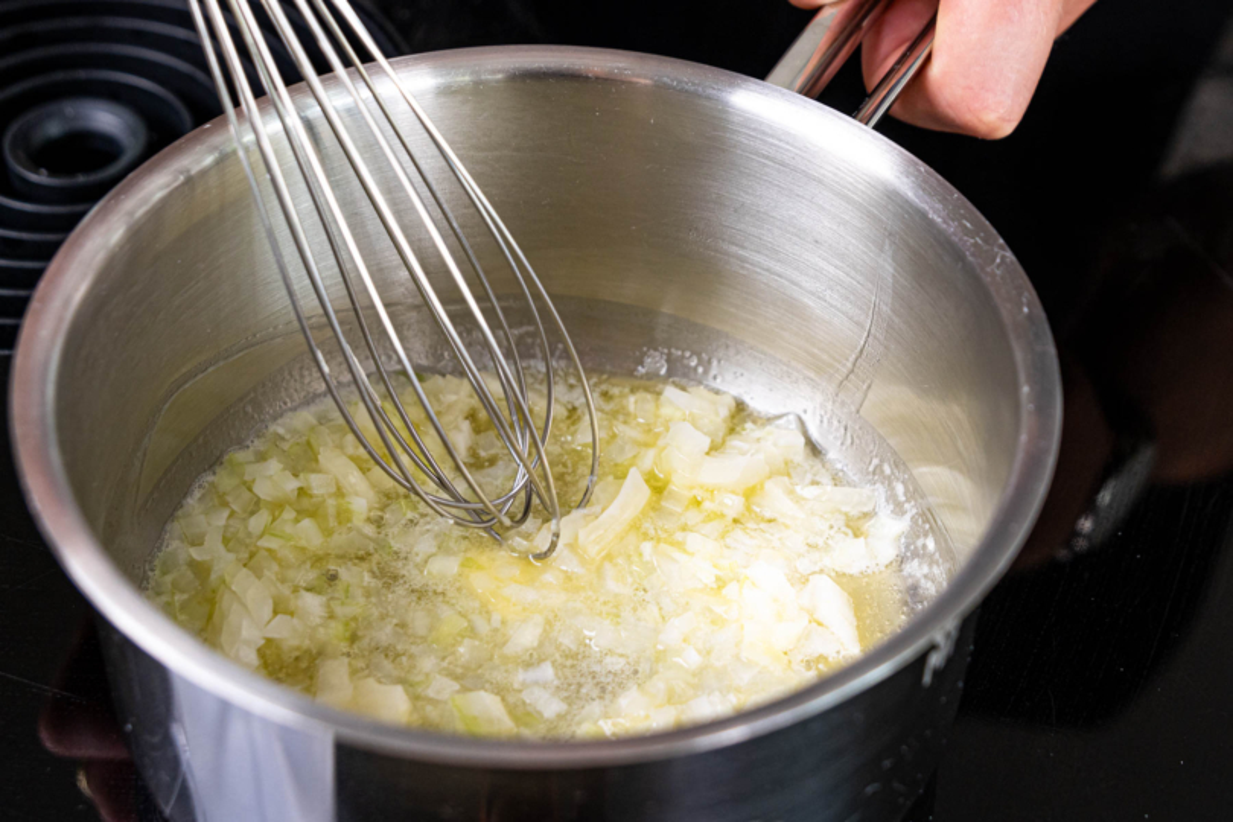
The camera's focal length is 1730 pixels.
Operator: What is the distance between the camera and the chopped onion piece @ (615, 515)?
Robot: 28.6 centimeters or so.
